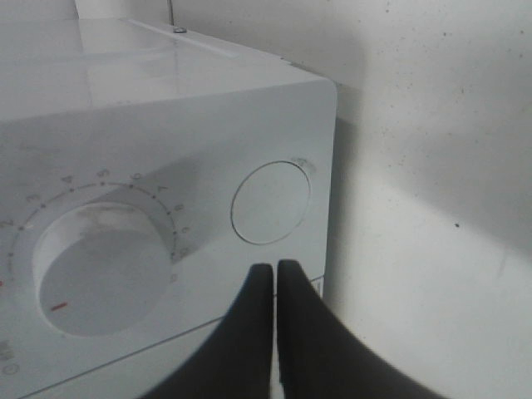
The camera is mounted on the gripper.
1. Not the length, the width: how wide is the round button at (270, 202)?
3.4cm
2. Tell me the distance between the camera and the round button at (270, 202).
15.2cm
